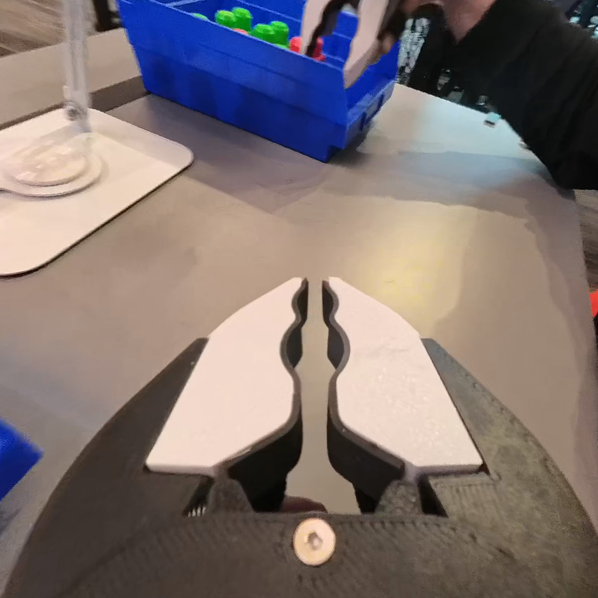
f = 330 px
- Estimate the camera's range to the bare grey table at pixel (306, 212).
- 13.6 in
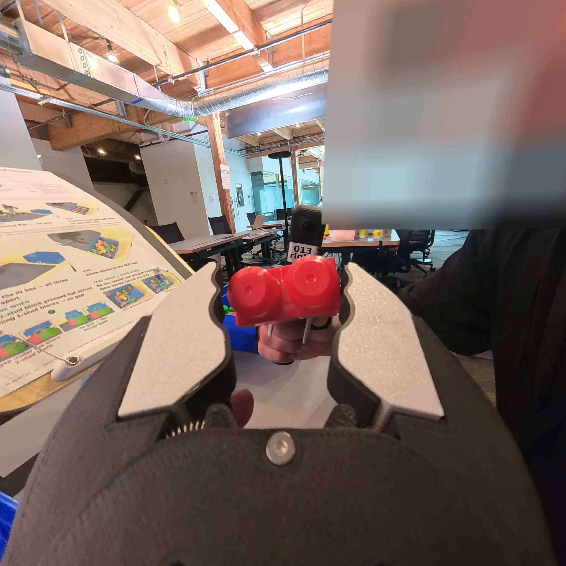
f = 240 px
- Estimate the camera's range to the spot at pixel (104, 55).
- 138.9 in
